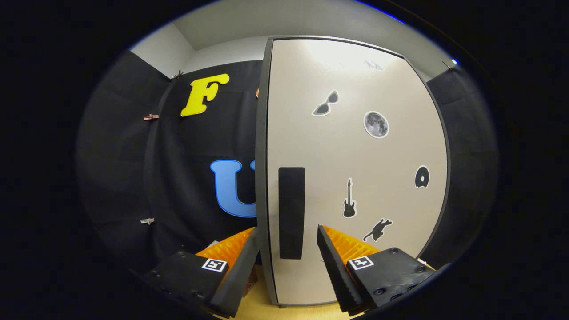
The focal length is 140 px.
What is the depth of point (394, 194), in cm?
16.7
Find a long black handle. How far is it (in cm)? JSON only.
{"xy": [291, 174], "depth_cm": 16.6}
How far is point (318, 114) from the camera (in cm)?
17.9
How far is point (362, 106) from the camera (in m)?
0.176
